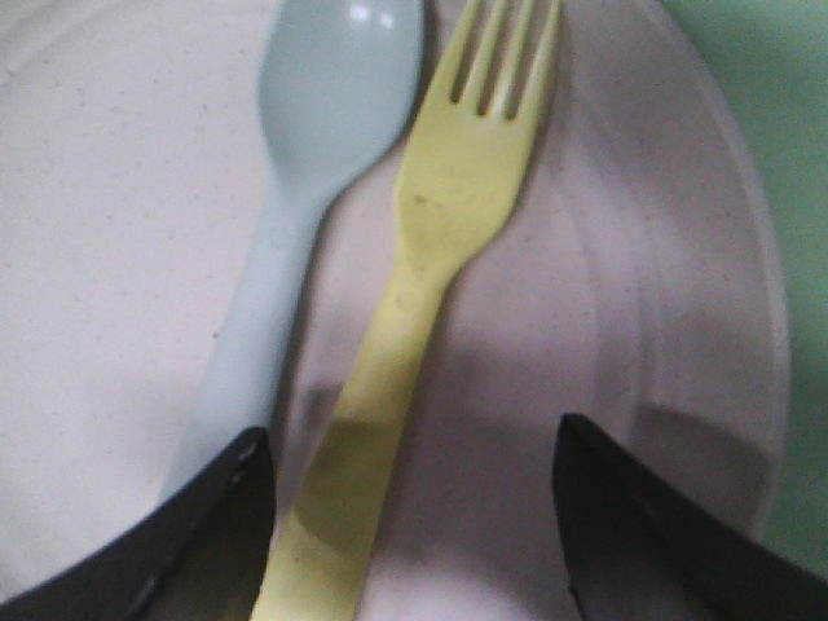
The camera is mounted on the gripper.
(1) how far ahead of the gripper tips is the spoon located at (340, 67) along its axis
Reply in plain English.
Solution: Close to 0.037 m.
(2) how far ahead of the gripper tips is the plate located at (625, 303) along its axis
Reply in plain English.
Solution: Close to 0.026 m.
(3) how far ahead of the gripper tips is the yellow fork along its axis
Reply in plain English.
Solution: Close to 0.029 m.
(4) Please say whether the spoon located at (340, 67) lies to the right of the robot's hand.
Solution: No.
